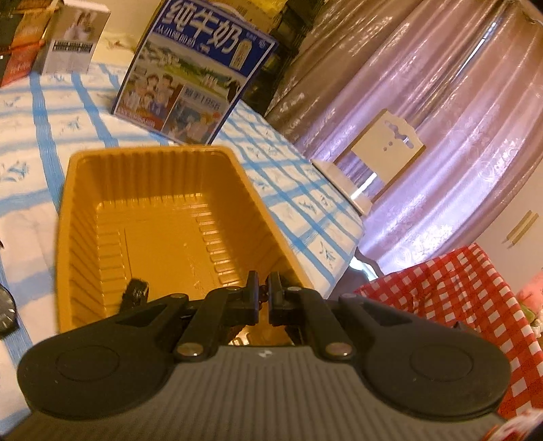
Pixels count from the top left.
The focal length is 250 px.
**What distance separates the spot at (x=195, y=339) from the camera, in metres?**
0.063 m.

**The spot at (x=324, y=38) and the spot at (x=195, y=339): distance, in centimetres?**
206.5 cm.

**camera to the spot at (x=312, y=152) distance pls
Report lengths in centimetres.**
176.5 cm.

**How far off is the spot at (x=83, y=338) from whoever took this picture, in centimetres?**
5.3 cm.

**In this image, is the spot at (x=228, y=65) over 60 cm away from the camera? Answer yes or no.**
No.

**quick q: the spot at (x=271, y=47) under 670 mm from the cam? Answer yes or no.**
Yes.

